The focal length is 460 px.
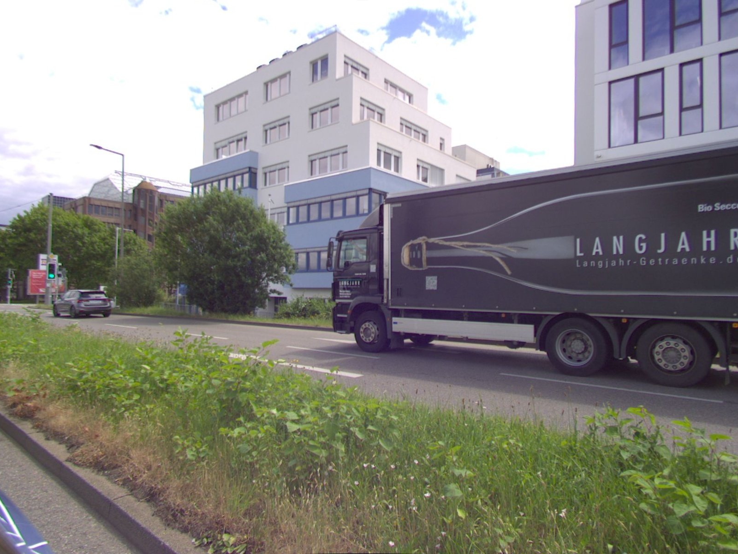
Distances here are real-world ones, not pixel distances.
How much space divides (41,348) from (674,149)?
32.6ft

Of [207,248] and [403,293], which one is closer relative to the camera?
[403,293]

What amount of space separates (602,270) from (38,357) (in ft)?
27.9

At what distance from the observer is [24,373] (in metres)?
5.98

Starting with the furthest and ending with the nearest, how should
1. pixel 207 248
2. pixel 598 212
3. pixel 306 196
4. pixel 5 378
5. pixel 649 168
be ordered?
pixel 306 196 → pixel 207 248 → pixel 598 212 → pixel 649 168 → pixel 5 378

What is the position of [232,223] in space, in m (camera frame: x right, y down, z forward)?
(-6.25, -2.37, 20.92)

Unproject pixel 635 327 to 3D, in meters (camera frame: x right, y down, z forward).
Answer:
(4.05, 0.75, 7.04)

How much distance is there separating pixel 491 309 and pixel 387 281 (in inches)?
97.8

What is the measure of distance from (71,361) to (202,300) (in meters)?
16.2

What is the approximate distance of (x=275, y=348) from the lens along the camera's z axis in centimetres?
1133

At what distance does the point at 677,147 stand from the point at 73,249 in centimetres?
8094

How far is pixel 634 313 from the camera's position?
6.98m

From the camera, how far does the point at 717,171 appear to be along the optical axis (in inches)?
249

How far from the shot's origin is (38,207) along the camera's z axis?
6851 cm

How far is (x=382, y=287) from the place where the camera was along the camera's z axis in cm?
1027

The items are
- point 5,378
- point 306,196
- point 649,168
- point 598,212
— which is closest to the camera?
point 5,378

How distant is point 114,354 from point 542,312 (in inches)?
271

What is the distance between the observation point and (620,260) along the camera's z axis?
715 centimetres

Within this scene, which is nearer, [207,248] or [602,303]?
[602,303]

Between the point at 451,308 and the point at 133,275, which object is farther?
the point at 133,275

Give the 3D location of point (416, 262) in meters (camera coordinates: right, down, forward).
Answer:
(0.98, -0.29, 9.52)

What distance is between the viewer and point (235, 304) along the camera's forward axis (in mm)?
21693

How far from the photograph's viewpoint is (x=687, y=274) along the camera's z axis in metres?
6.56
